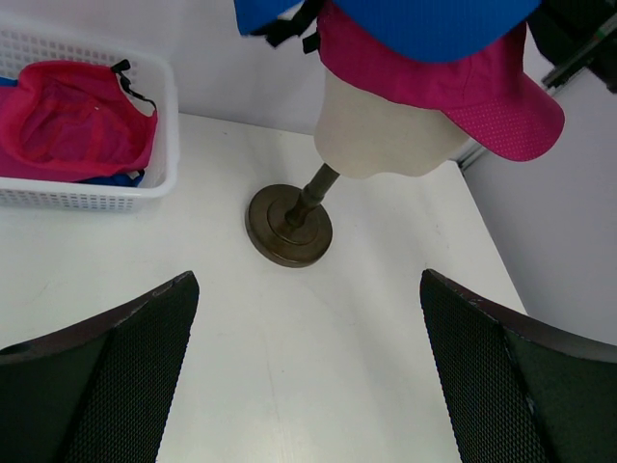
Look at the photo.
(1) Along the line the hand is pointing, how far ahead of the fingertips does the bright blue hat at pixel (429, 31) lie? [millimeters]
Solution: Looks like 225 millimeters.
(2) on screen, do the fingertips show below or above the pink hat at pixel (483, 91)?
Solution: The fingertips appear below the pink hat at pixel (483, 91) in the picture.
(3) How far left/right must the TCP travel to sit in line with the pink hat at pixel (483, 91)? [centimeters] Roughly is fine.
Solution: 16 centimeters right.
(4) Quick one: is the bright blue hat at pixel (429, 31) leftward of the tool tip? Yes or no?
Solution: No.
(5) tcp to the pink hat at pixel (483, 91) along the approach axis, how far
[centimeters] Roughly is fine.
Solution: About 23 centimeters.
